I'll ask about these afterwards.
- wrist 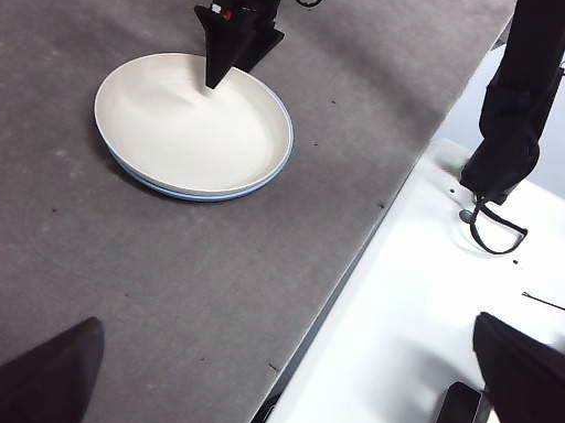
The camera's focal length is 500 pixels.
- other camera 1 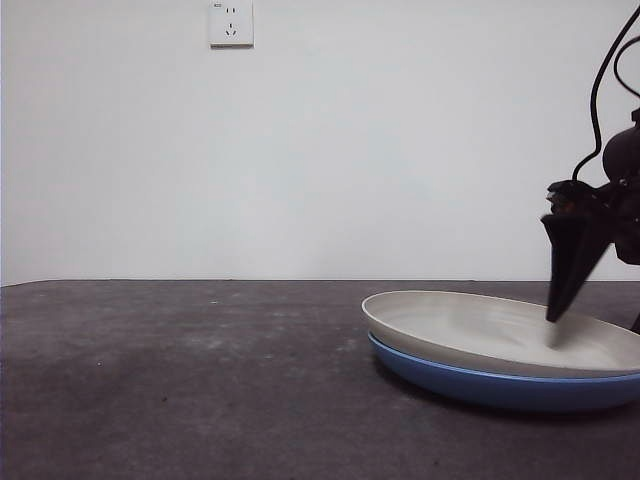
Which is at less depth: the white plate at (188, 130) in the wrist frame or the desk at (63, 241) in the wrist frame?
the desk
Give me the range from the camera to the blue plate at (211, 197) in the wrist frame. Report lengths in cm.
about 50.1cm
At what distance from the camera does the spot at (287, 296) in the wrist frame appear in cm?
about 47.0cm
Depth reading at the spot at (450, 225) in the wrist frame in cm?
about 55.1cm
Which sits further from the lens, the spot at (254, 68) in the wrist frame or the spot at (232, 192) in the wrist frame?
the spot at (254, 68) in the wrist frame
